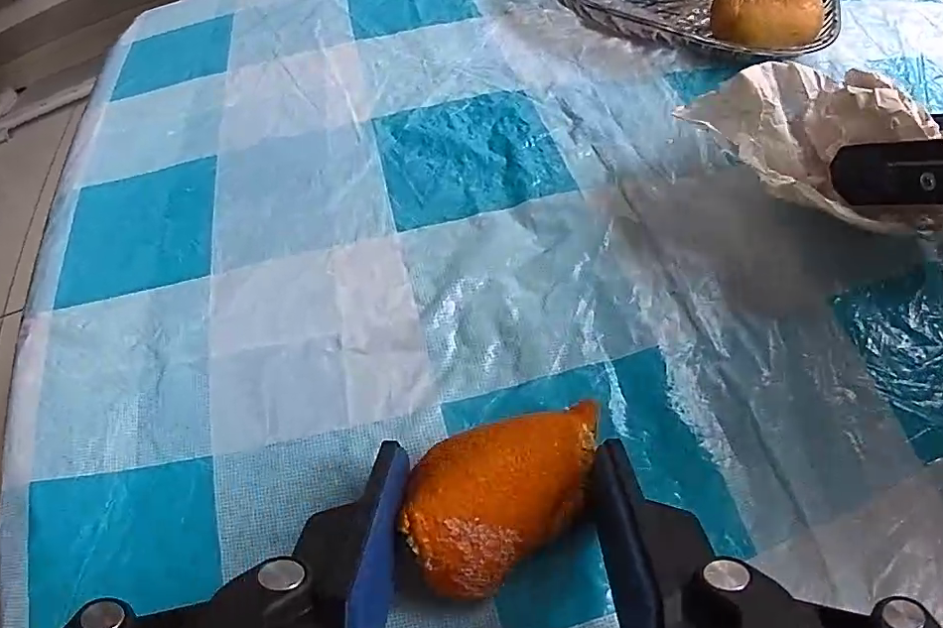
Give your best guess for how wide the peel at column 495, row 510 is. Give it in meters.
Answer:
0.028m
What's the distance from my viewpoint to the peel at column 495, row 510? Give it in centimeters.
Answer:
10.7cm
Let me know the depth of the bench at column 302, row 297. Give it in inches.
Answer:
6.1in
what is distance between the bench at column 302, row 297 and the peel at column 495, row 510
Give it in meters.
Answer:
0.079m
